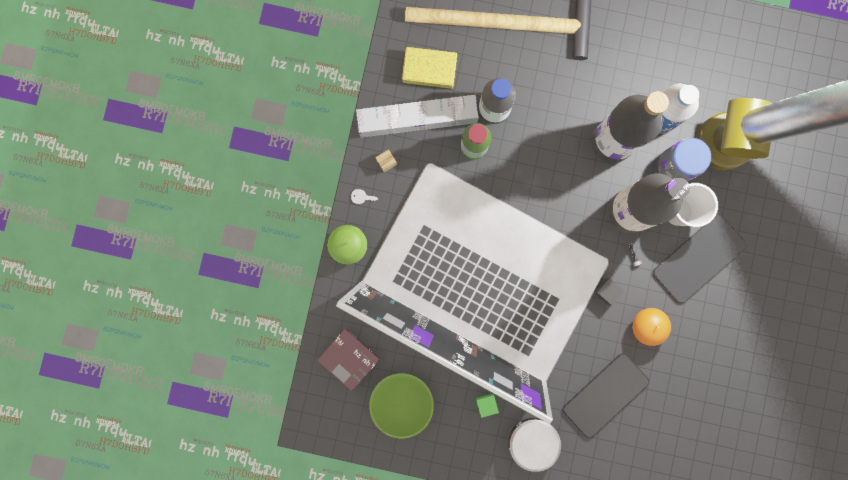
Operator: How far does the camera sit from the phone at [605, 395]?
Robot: roughly 1.52 metres
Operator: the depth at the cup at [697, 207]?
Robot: roughly 1.52 metres
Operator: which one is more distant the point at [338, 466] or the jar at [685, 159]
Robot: the point at [338, 466]
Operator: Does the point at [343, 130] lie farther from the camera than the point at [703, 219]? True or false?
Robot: true
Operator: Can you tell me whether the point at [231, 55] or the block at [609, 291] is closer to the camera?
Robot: the block at [609, 291]
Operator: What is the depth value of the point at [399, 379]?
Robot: roughly 1.51 metres
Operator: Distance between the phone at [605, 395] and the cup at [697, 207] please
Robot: roughly 0.35 metres
